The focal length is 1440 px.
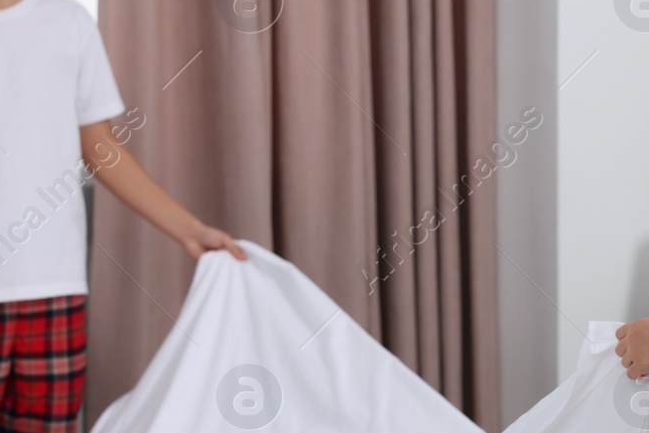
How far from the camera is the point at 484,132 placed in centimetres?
345

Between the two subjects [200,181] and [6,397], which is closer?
[6,397]

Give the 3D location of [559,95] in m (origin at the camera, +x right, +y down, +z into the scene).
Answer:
(0.54, -0.28, 3.29)

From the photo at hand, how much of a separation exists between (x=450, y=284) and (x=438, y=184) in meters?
0.24

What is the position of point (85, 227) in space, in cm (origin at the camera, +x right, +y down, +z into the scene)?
(-48, 2, 294)

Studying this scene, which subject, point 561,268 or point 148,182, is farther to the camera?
point 561,268

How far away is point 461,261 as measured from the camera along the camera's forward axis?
139 inches

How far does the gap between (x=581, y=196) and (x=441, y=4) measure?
0.56 meters

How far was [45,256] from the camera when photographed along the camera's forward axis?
8.72 ft

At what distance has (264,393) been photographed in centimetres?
251

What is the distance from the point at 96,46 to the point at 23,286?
471 mm

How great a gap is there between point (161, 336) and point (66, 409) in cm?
44

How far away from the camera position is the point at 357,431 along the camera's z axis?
8.01 feet

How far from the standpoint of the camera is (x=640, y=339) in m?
1.48

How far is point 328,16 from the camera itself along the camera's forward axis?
10.8 feet

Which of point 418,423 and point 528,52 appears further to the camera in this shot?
point 528,52

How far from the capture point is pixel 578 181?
333cm

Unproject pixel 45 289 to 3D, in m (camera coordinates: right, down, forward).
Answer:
(-0.50, 0.13, 2.65)

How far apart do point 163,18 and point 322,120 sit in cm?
42

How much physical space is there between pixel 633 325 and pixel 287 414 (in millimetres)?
1101

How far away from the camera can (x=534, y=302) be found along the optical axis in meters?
3.42
